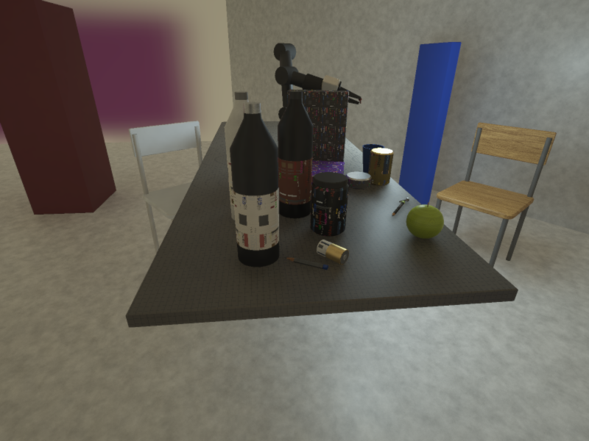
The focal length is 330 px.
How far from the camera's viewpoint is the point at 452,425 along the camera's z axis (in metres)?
1.23

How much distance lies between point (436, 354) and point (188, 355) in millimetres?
1126

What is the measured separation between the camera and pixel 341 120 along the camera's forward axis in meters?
1.14

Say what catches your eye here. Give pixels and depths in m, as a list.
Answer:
- jar [329, 203]: 0.752 m
- battery [333, 251]: 0.681 m
- bottle [294, 159]: 0.812 m
- can [358, 180]: 1.065 m

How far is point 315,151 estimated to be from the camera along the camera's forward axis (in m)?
1.20

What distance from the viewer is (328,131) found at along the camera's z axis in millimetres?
1164

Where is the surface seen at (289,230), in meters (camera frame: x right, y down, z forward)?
(-0.012, 0.024, 0.821)

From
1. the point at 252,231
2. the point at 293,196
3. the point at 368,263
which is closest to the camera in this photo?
the point at 252,231

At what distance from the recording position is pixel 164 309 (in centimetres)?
56.2

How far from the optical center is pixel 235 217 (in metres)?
0.65

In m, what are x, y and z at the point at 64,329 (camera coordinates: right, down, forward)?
(-1.134, 0.539, 1.646)

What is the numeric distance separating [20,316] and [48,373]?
1.652 feet

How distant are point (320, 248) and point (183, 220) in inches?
15.07

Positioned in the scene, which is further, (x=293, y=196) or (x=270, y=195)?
(x=293, y=196)

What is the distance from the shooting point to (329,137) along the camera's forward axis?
1.17 m

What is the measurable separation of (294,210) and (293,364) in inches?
35.14

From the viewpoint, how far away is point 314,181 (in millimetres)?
759

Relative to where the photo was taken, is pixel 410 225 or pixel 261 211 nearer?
pixel 261 211
